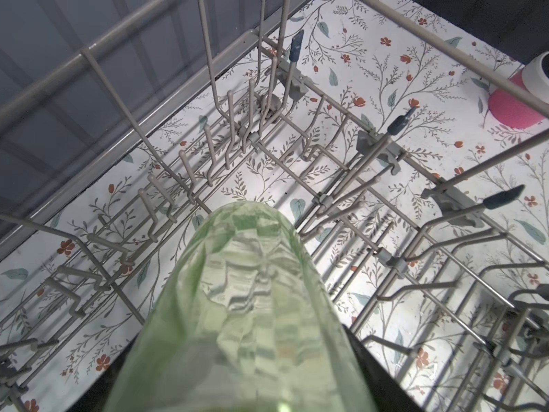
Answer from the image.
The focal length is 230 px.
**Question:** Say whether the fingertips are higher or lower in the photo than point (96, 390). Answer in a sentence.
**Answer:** In the photo, the fingertips appear higher than point (96, 390).

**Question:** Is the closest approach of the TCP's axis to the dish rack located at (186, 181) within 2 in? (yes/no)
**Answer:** no

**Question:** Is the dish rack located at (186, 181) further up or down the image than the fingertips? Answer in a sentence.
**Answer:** In the image, the dish rack located at (186, 181) appears further up.

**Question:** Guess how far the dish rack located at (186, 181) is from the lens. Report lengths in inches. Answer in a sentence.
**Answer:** Measured from the camera, the dish rack located at (186, 181) is 11 in away.

